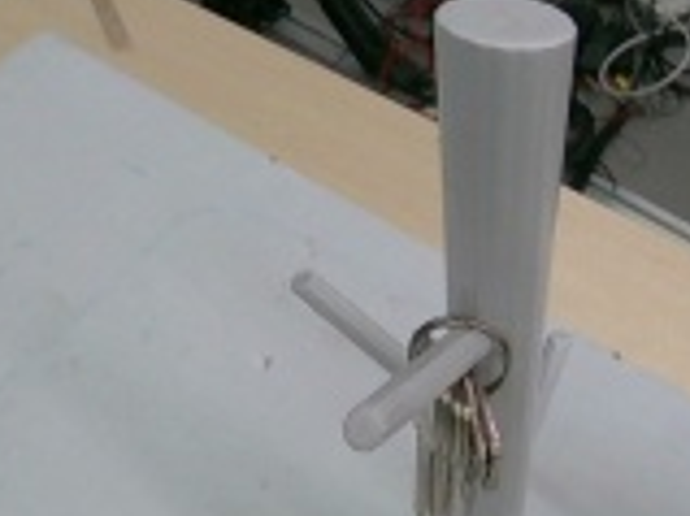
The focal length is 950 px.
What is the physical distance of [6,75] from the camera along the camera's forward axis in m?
0.56

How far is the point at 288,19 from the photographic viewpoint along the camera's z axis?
65.01 inches

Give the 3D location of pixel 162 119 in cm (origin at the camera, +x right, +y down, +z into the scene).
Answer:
(-9.9, -7.4, 51.8)

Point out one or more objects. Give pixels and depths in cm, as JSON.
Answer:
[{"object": "white stand", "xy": [501, 288], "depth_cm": 17.3}, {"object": "keys", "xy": [457, 435], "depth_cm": 19.3}]

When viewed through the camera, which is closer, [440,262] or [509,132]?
[509,132]

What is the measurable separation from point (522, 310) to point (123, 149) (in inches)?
14.54

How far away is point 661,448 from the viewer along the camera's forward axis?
367 millimetres

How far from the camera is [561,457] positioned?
371 mm

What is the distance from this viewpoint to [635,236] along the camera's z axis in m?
0.45

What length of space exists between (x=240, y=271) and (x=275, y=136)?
0.297 ft

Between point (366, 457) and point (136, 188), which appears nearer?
point (366, 457)

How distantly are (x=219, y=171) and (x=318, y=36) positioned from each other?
1.17 m

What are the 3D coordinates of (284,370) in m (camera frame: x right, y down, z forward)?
(-0.027, 0.050, 0.411)

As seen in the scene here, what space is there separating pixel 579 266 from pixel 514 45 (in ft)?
1.04

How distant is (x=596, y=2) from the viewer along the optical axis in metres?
1.51

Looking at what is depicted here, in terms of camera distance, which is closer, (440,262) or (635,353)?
(635,353)

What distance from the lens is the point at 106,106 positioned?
53.1 centimetres

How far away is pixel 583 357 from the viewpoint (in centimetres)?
39.8
